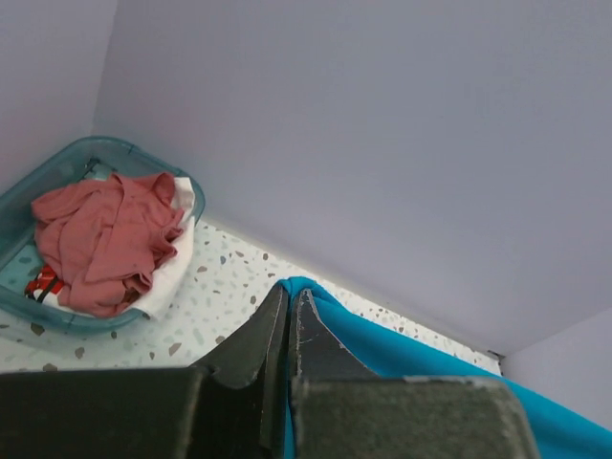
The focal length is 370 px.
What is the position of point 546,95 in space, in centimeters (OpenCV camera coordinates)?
(36.2, -21.2, 57.0)

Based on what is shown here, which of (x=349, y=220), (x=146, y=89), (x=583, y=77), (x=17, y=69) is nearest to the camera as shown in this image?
(x=17, y=69)

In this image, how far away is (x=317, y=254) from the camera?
0.866 meters

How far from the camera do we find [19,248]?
57.2 cm

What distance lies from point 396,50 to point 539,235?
484 mm

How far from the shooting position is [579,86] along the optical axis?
0.556m

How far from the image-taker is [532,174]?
664 mm

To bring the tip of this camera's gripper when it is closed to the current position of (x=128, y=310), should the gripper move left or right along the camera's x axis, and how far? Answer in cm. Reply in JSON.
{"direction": "left", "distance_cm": 24.9}

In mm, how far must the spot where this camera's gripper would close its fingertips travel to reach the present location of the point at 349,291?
766

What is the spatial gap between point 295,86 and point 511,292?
68.4 cm

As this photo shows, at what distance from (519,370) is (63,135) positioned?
3.925 ft

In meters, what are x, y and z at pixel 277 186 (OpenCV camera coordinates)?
(-0.069, -0.091, 0.748)

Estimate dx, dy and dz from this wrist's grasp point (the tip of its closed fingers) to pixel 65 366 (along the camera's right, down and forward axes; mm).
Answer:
(-334, 162, 363)

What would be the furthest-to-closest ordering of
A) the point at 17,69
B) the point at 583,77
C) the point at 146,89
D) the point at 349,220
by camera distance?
the point at 349,220
the point at 146,89
the point at 583,77
the point at 17,69

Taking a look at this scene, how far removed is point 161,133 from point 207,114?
0.106 meters

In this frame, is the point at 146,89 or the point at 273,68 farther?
the point at 146,89

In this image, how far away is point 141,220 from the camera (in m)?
0.657

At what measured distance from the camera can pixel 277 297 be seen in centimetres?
12.7

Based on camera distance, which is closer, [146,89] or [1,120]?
[1,120]

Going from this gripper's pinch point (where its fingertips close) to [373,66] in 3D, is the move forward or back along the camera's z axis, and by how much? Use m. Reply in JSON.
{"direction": "forward", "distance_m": 0.423}

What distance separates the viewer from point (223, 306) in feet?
2.284

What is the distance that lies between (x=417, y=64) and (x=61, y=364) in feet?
2.203

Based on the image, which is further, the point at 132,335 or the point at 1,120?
the point at 132,335

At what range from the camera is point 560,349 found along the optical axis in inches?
37.22

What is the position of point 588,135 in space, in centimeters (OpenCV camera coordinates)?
(45.4, -16.0, 60.5)

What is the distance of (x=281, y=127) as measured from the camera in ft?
2.164

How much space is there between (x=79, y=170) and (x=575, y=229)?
3.151ft
